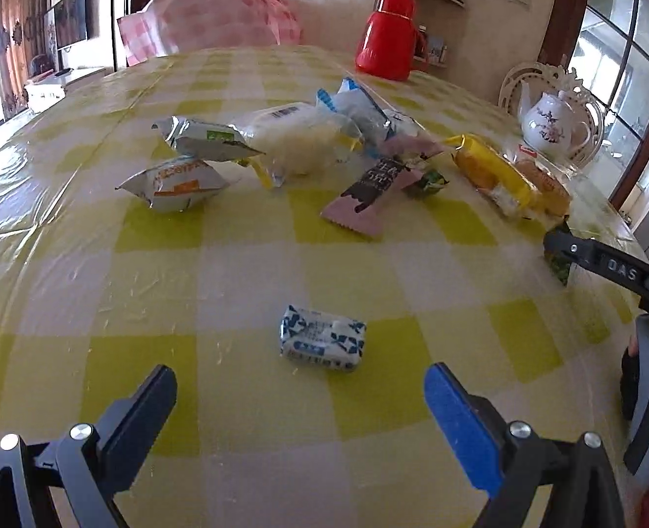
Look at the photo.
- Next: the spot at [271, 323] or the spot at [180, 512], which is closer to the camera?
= spot at [180, 512]
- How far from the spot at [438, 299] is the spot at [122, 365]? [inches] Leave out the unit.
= 6.8
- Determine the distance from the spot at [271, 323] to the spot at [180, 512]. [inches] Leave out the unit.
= 3.8
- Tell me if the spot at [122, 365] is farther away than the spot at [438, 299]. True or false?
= False.
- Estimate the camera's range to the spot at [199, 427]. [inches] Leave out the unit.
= 3.9
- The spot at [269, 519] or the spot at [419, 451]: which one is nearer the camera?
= spot at [269, 519]
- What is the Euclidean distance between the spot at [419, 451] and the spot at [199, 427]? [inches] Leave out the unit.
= 3.7
